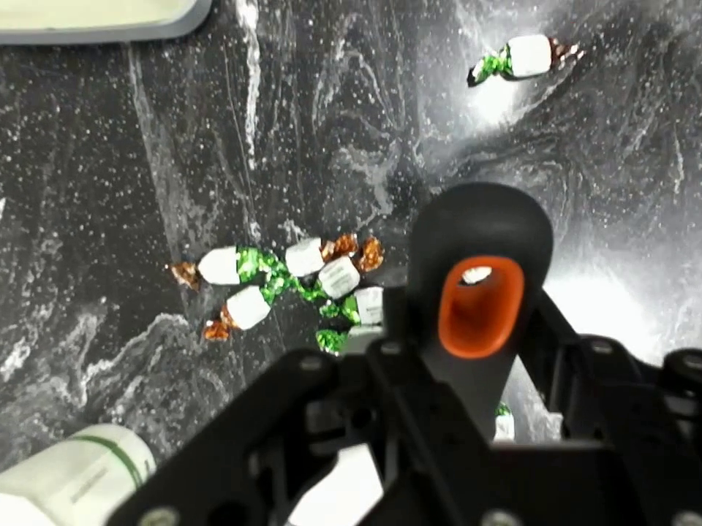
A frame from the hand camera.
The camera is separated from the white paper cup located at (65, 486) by 10in.
